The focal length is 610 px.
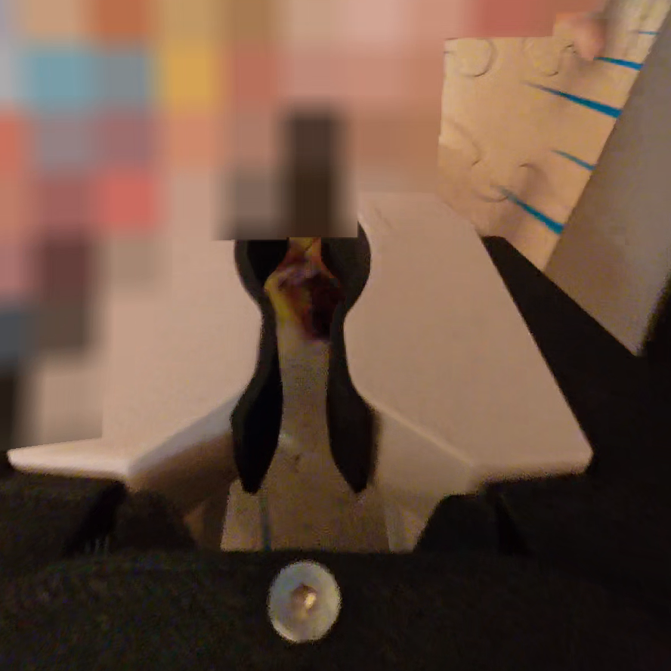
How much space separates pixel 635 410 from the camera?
7.6cm

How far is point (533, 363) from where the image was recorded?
8.0 centimetres

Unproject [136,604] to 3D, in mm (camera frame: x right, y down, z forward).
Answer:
(-16, 21, 56)

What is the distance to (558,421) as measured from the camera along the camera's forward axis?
0.074 meters

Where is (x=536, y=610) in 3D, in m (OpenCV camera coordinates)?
(0.016, 0.021, 0.057)

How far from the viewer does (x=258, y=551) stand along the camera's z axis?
6.0 cm

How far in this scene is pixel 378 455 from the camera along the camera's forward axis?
0.254 feet

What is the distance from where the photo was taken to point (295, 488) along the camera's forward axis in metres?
0.154

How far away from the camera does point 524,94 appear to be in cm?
16.8

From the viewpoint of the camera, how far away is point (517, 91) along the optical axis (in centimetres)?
16.7

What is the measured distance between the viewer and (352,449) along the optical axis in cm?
8.5
